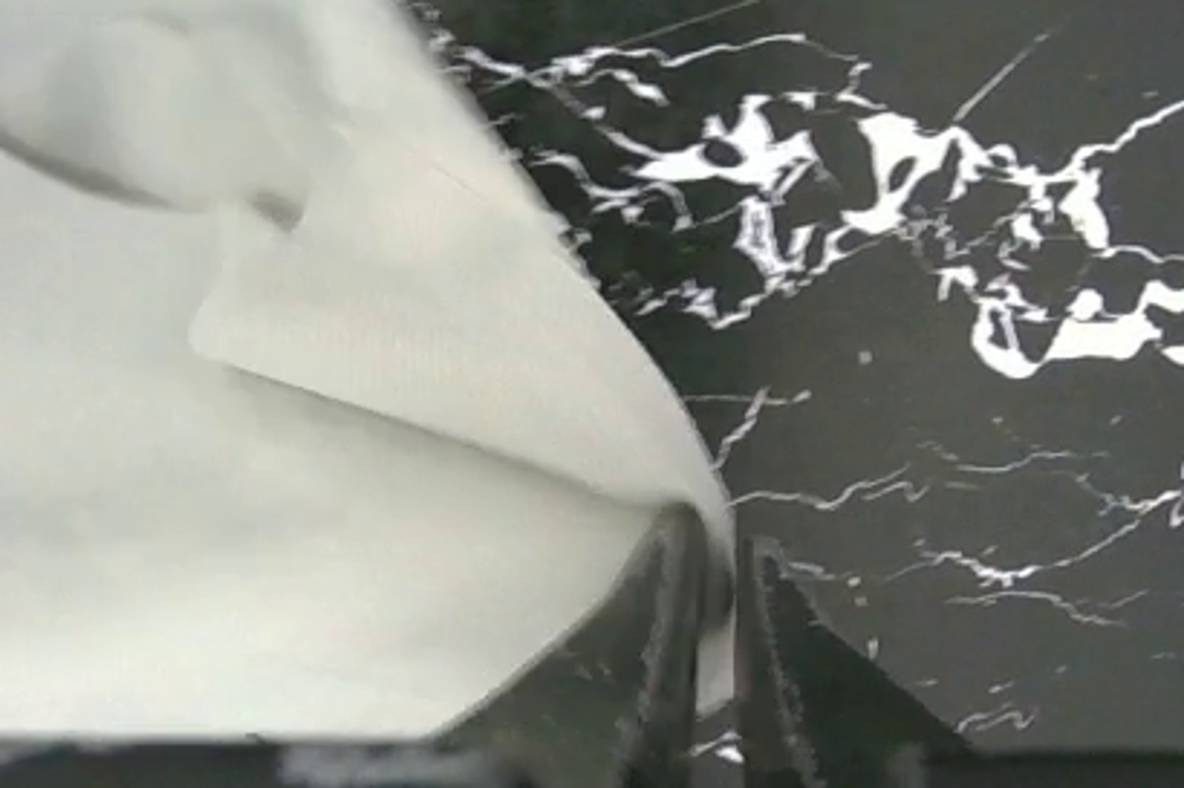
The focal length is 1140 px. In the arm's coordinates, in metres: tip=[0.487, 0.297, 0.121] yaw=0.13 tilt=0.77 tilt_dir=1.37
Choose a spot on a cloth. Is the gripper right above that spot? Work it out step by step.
Cloth: at (229, 411)
Where the gripper would land: (577, 431)
Gap right in the picture ~ -0.071 m
Gap up in the picture ~ 0.009 m
Picture right, in the arm's axes = (cos(yaw), sin(yaw)) = (cos(0.13), sin(0.13)) = (0.992, 0.130)
Picture up, in the arm's axes = (-sin(yaw), cos(yaw)) = (-0.130, 0.992)
Move = gap right * picture right + gap up * picture up = -0.071 * (0.992, 0.130) + 0.009 * (-0.130, 0.992) = (-0.072, 0.000) m
Goal = tip + move = (0.487, 0.297) + (-0.072, 0.000) = (0.415, 0.297) m
Distance to move = sqrt((-0.072)**2 + 0.000**2) = 0.072 m
Lined up (within 0.02 m)? 0.072 >= 0.02, so no
